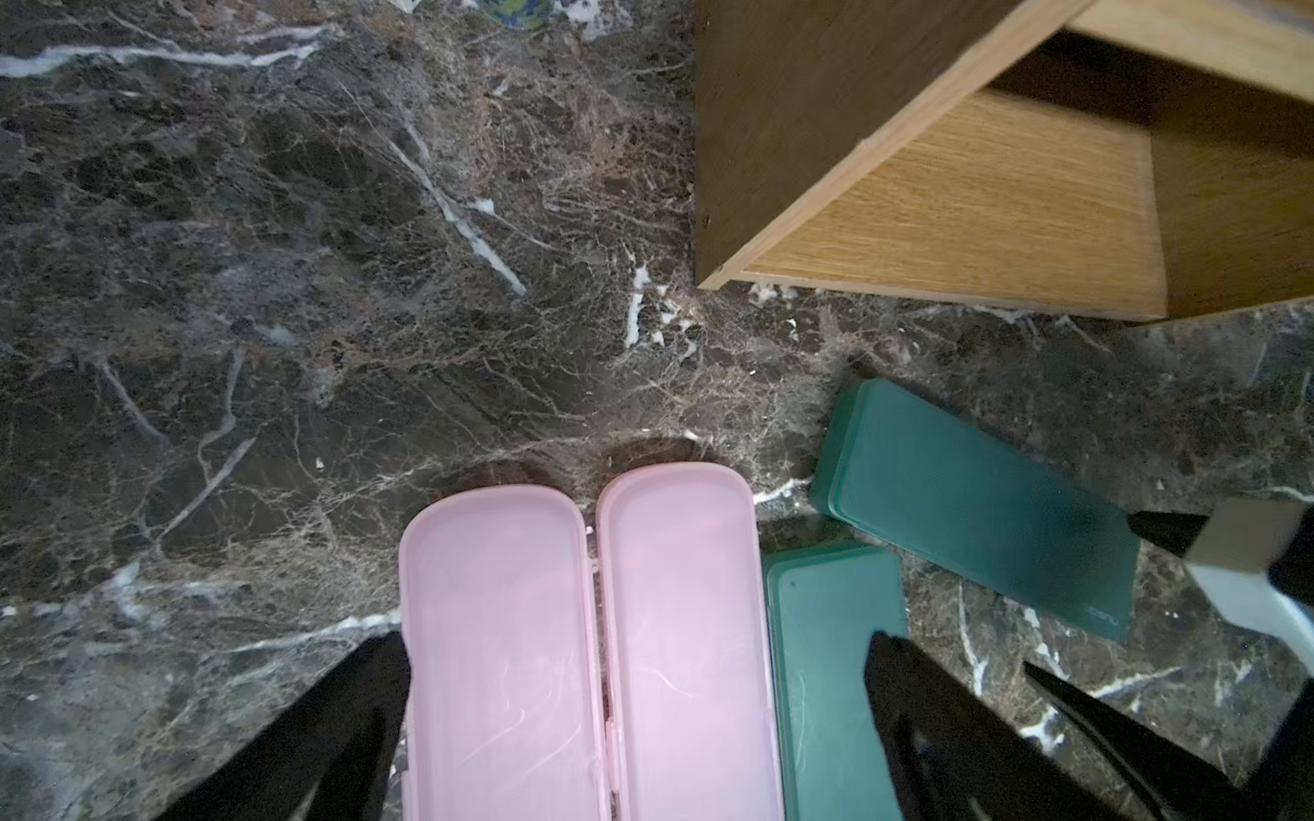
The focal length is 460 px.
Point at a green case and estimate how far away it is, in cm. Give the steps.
Location: (919, 480)
Endpoints: (957, 573), (1014, 448)
Apparent span = sqrt((1014 - 957)**2 + (573 - 448)**2) = 137 px
Physical span ~ 7.1 cm
Distance = focal length * physical span / apparent span = 460 * 7.1 / 137 = 23.8 cm
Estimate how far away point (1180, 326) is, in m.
0.33
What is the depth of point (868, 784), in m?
0.21
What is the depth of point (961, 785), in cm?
7.8
